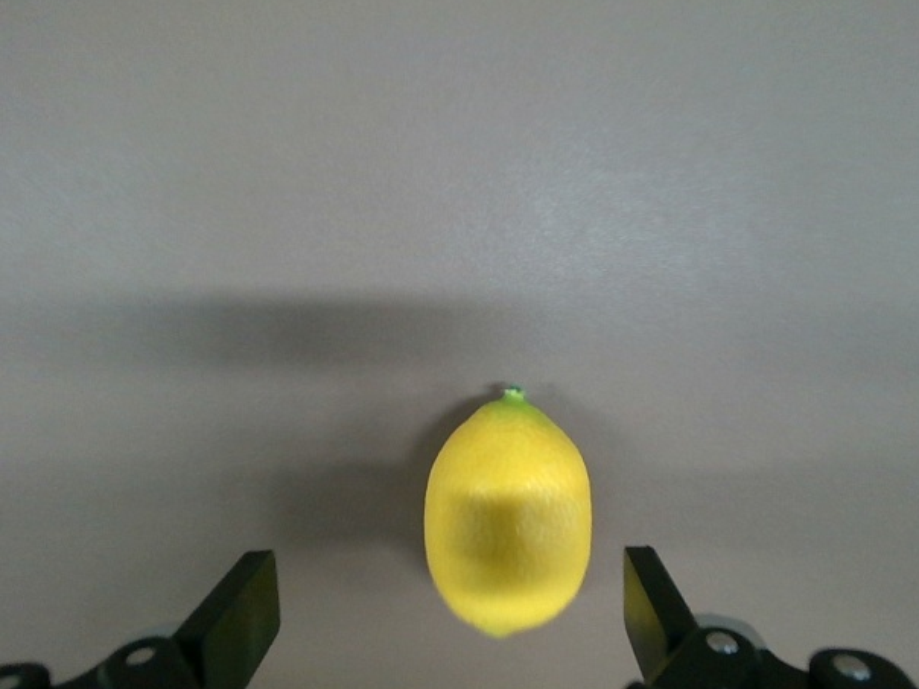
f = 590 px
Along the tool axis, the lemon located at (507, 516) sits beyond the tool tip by 35mm.
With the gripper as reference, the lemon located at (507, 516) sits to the right.
